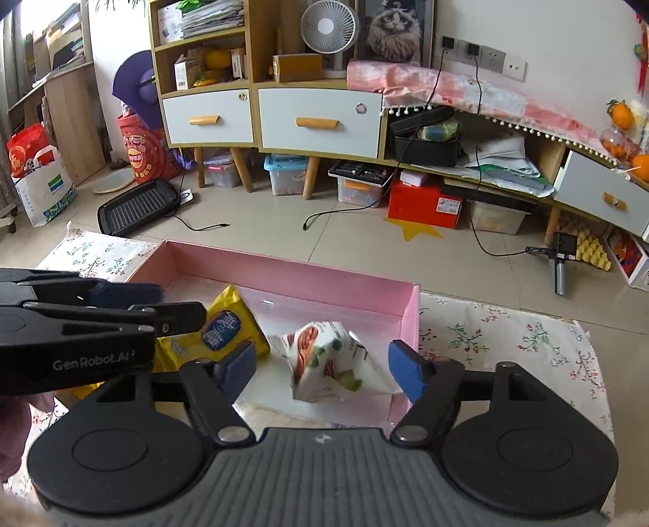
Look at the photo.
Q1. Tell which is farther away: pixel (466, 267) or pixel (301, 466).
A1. pixel (466, 267)

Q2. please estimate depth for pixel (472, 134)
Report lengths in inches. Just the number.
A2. 29.9

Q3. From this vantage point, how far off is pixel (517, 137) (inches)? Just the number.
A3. 27.4

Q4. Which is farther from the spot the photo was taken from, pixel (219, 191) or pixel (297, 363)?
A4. pixel (219, 191)

